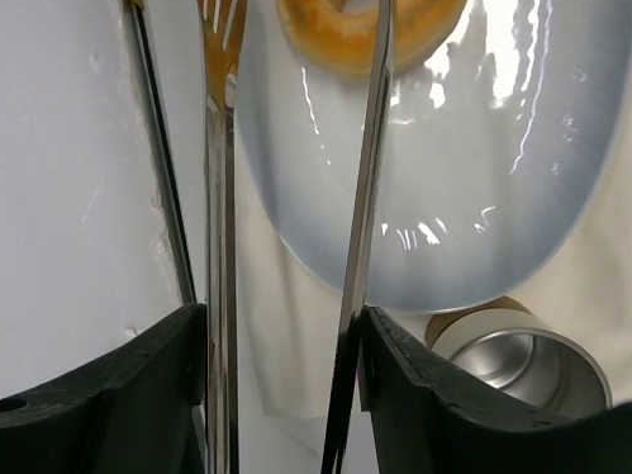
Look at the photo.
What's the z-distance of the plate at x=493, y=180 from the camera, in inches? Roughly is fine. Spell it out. Eleven inches
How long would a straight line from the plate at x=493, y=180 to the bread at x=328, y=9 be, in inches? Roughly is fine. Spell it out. Five inches
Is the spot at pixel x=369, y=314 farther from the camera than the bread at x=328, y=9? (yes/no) No
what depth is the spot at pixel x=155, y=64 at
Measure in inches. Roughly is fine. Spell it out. Twelve inches
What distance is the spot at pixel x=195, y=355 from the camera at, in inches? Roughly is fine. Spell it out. Five inches
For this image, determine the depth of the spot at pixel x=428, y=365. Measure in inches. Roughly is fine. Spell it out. Four inches
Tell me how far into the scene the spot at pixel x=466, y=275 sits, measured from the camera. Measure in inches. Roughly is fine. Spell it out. Ten inches
